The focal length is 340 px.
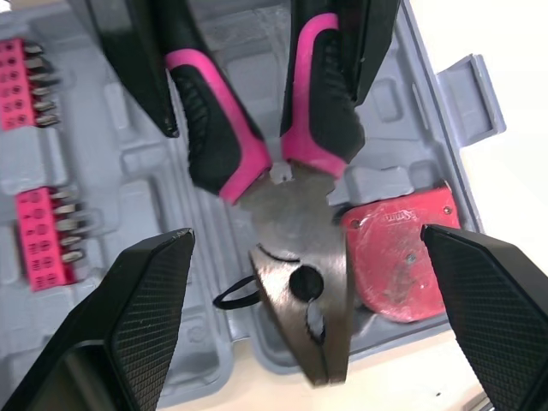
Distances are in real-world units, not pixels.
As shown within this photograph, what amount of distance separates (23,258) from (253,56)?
150 millimetres

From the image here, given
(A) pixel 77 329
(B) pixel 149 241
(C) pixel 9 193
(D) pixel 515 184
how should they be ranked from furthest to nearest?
(D) pixel 515 184
(C) pixel 9 193
(B) pixel 149 241
(A) pixel 77 329

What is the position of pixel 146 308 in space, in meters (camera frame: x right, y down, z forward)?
(-0.026, 0.021, 0.067)

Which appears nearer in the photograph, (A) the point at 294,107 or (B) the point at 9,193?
(A) the point at 294,107

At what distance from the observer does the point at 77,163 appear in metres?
0.165

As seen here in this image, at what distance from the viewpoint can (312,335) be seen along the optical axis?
0.311 feet

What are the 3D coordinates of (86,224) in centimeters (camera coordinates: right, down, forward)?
(-9.2, 0.9, 16.1)

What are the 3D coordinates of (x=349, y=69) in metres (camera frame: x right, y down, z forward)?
(0.020, -0.037, 0.091)

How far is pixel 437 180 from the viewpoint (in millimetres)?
170

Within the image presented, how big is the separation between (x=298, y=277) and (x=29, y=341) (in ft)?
0.465

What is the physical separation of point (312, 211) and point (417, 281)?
94 mm

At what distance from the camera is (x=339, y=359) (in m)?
0.094

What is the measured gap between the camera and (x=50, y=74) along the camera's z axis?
0.172m

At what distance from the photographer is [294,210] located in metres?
0.091

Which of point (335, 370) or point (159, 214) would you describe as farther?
point (159, 214)

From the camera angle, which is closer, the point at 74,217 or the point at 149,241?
the point at 149,241

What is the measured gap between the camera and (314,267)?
0.306 ft

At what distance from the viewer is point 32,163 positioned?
6.12 inches

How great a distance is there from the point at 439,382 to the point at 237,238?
0.124 m

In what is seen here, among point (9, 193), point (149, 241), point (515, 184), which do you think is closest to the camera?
point (149, 241)

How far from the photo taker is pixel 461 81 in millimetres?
164

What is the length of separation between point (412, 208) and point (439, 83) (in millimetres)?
65

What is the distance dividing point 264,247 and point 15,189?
13.4 cm
